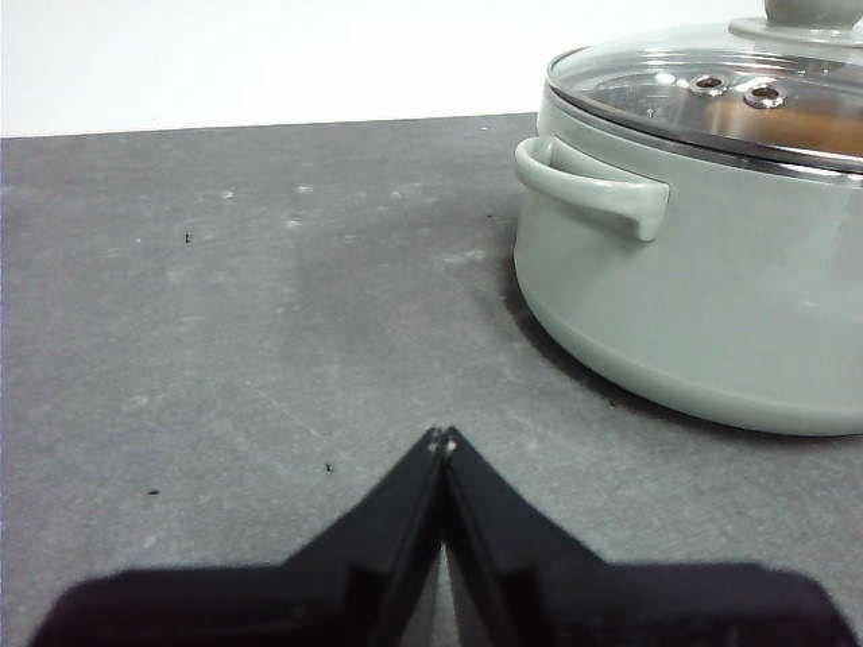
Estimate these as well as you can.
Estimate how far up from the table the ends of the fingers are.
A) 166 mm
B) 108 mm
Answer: B) 108 mm
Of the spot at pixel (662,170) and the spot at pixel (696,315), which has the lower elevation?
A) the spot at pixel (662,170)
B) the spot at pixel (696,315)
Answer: B) the spot at pixel (696,315)
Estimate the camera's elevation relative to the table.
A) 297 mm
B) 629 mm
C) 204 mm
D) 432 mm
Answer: C) 204 mm
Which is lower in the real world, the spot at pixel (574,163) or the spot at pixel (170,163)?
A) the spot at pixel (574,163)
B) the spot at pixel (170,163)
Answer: B) the spot at pixel (170,163)
